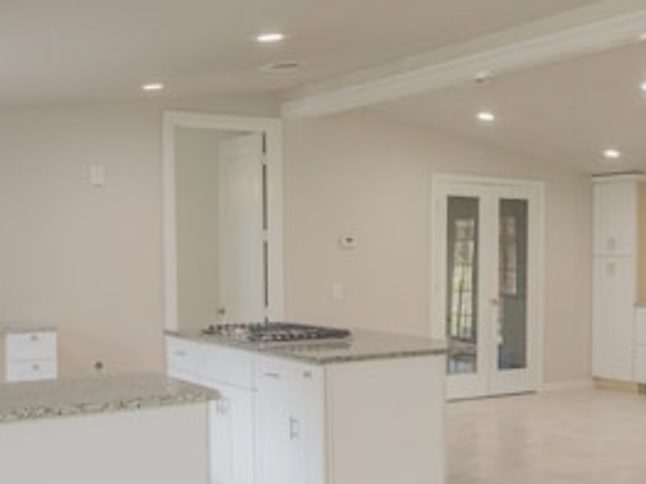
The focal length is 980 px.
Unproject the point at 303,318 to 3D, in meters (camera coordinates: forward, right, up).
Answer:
(7.81, -0.14, -0.60)

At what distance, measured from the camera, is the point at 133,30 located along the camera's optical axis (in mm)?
4218

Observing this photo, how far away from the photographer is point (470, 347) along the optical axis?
872cm

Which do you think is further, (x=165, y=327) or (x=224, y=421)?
(x=165, y=327)

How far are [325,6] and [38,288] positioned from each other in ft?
11.6

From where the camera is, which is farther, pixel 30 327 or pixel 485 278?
pixel 485 278

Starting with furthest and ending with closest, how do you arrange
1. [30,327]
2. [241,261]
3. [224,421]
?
[241,261] → [30,327] → [224,421]

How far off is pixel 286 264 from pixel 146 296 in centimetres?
113

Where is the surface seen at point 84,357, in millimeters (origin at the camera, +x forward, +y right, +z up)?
(6964, -1590, -789)

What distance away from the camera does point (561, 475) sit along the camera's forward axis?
5706 mm

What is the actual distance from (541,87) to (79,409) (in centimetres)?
434

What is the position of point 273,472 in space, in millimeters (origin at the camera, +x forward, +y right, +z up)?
(4859, -230, -1132)

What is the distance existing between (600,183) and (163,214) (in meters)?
4.27

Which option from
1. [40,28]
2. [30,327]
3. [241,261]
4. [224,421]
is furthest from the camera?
[241,261]

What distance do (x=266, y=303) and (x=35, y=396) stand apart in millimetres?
4497

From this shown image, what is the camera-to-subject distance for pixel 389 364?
4514mm

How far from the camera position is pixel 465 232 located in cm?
872

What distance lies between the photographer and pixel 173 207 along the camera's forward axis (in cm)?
723

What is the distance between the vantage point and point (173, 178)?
7209 mm

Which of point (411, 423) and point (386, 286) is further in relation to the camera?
point (386, 286)

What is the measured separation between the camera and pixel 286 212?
7.77 m

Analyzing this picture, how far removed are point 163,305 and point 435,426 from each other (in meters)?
3.08

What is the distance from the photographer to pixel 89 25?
4.02 metres
